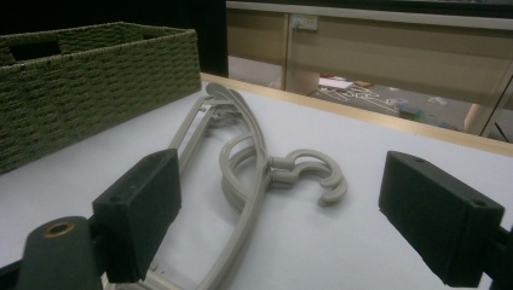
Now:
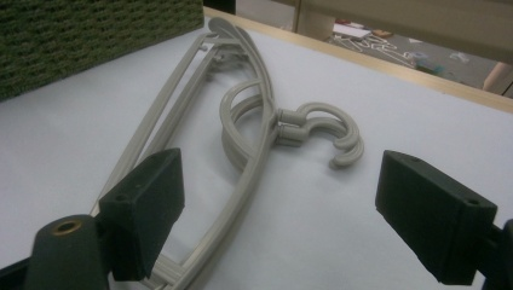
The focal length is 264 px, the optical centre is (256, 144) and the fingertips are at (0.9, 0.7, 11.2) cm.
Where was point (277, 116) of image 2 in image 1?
[269, 163]
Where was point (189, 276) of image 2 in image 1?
out of view
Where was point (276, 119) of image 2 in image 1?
[268, 165]
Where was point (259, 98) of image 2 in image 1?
[253, 148]
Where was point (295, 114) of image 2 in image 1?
[285, 160]
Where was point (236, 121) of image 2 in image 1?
[234, 169]
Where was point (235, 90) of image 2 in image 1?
[232, 142]
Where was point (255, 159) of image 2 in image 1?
[252, 200]
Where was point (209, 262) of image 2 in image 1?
out of view
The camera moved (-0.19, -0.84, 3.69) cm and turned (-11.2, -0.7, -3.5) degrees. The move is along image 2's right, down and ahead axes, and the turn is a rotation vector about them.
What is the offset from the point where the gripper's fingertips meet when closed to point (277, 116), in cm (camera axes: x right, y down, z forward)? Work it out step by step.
Match in image 1: (269, 163)
Lens distortion: small
Without the rotation = (269, 163) rotated by (11.2, 0.7, 3.5) degrees = (273, 112)
Parallax in x = 273 - 277 = -4 px, too small to triangulate
Depth ≈ 25.6 cm
Right of the camera = (x - centre x) * depth / focal length = (277 - 256) * 25.6 / 264 = 2.0 cm
Down from the camera = (y - centre y) * depth / focal length = (116 - 144) * 25.6 / 264 = -2.7 cm
Offset = (right, down, depth) - fingertips = (2.0, -2.7, 25.6) - (0.9, 0.7, 11.2) = (1.1, -3.4, 14.4) cm
Between the fingers? no
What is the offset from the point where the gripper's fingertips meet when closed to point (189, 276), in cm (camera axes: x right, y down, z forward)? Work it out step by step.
Match in image 1: out of view, so can't triangulate
Depth ≈ 15.9 cm
Right of the camera = (x - centre x) * depth / focal length = (189 - 256) * 15.9 / 264 = -4.0 cm
Down from the camera = (y - centre y) * depth / focal length = (276 - 144) * 15.9 / 264 = 8.0 cm
Offset = (right, down, depth) - fingertips = (-4.0, 8.0, 15.9) - (0.9, 0.7, 11.2) = (-4.9, 7.3, 4.7) cm
Between the fingers? no
